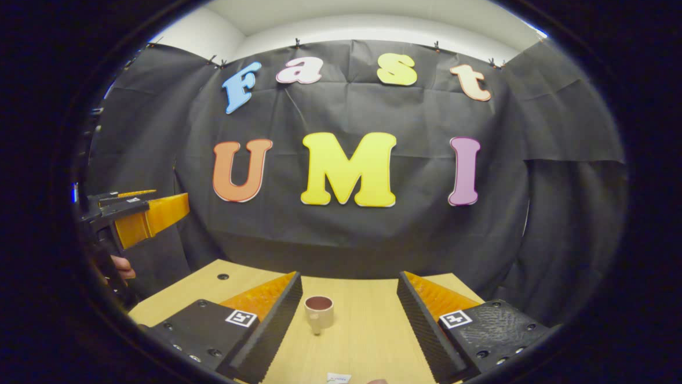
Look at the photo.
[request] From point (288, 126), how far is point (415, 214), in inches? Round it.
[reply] Roughly 26 in in a straight line.
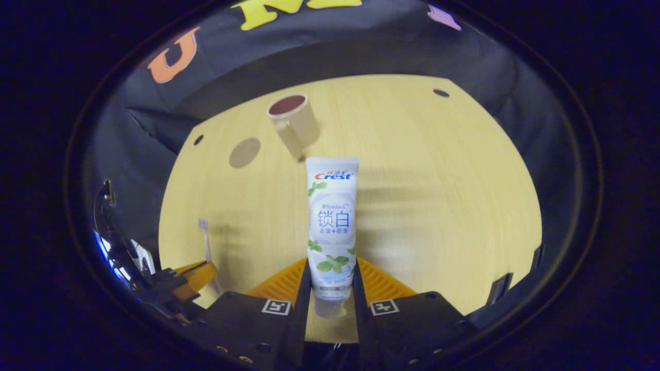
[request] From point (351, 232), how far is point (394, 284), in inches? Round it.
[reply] Roughly 2 in in a straight line.
